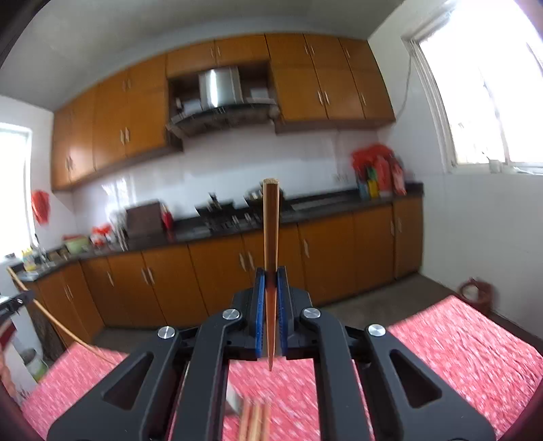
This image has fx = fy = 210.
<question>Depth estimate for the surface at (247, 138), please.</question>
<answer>174.5 centimetres</answer>
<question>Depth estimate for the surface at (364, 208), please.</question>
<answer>135.5 centimetres</answer>
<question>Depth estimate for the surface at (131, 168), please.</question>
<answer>165.6 centimetres</answer>
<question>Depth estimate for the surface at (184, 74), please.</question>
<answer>127.6 centimetres</answer>
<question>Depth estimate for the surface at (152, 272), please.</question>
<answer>125.6 centimetres</answer>
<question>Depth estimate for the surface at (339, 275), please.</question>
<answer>140.9 centimetres</answer>
